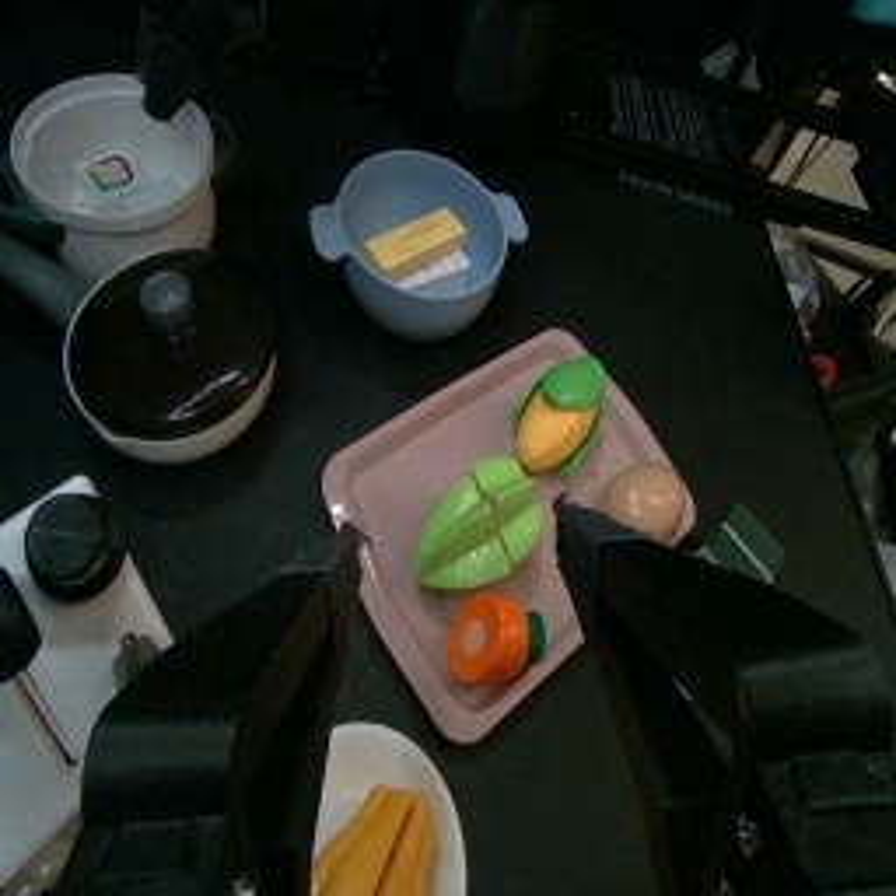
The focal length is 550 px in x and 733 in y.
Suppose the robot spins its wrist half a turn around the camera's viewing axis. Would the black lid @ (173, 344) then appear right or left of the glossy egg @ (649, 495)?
right
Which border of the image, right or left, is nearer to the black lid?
left
